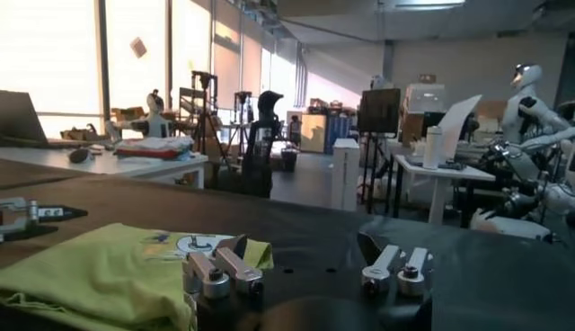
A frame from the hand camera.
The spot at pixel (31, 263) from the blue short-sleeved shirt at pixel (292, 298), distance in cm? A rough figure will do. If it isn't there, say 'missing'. missing
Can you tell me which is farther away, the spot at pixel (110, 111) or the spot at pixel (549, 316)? The spot at pixel (110, 111).
